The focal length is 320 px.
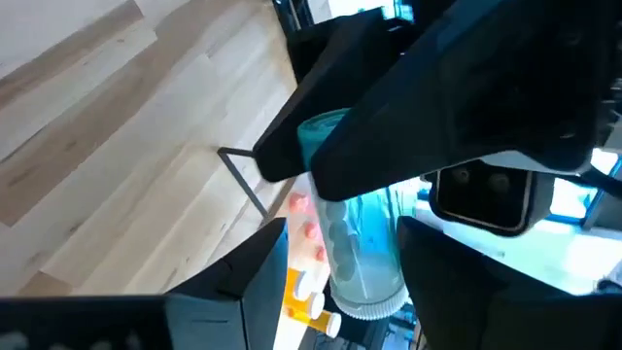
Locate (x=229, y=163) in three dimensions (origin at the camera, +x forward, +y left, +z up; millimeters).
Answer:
(475, 132, 18)

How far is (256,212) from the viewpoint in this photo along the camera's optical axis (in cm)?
54.9

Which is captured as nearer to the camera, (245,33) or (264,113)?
(245,33)

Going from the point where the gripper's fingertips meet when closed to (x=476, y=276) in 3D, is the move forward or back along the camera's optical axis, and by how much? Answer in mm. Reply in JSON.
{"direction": "back", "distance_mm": 44}

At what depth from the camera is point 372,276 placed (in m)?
0.11

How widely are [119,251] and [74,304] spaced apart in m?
0.37

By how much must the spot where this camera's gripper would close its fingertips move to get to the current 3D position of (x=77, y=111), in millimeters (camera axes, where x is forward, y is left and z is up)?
(182, 235, 78)

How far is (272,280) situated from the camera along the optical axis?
8.1 cm

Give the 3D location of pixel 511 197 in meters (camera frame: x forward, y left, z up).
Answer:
(0.127, -0.079, -0.009)

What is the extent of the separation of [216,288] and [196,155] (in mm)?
390

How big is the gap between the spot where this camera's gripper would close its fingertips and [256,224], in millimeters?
465

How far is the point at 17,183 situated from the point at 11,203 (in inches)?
0.68

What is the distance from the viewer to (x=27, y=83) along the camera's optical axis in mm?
257

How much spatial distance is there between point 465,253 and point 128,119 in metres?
0.36

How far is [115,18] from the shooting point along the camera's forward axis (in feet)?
1.01

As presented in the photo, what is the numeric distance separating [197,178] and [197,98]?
0.11m

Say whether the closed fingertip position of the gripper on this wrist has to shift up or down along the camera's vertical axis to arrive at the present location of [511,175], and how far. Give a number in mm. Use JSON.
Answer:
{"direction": "up", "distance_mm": 19}

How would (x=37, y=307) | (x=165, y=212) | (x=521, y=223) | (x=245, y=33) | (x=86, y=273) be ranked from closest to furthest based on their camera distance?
(x=37, y=307) < (x=521, y=223) < (x=86, y=273) < (x=165, y=212) < (x=245, y=33)

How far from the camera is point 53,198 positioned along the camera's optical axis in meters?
0.28

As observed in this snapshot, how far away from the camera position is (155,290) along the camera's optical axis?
1.284 ft

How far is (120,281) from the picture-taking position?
351mm

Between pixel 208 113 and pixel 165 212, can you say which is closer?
pixel 165 212

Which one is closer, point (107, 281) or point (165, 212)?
point (107, 281)

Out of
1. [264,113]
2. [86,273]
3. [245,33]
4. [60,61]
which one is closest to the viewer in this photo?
[60,61]

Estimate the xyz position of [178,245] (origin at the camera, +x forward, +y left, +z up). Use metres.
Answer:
(0.414, 0.184, -0.092)

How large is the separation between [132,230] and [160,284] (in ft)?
0.29

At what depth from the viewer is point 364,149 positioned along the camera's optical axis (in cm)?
8.4
